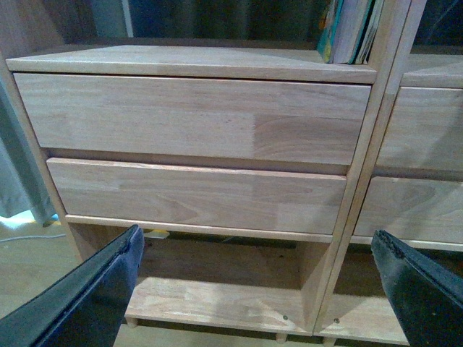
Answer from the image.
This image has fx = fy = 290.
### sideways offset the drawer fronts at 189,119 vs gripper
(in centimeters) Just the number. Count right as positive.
-7.4

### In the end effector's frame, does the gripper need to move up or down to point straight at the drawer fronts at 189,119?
down

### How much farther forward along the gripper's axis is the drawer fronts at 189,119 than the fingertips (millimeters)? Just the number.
363

